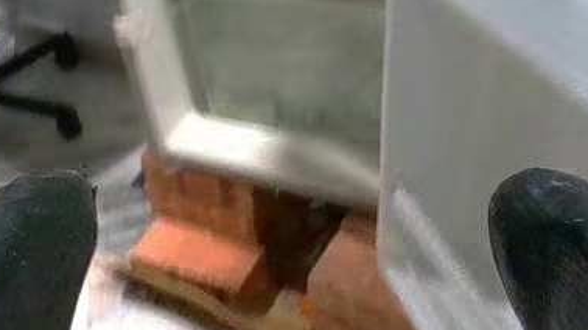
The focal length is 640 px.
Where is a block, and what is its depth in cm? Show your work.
Pixel: (227, 268)
Edges: (143, 236), (268, 284)
Size in pixels = sqrt((268 - 143)^2 + (284 - 236)^2) = 134 px
Physical size ≈ 21.7 cm
Distance = focal length * physical size / size in pixels = 640 * 21.7 / 134 = 103.6 cm
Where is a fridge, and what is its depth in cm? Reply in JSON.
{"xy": [394, 3], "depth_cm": 46.8}
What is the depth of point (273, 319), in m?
0.958
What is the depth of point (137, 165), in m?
1.264
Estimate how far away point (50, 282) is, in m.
0.081
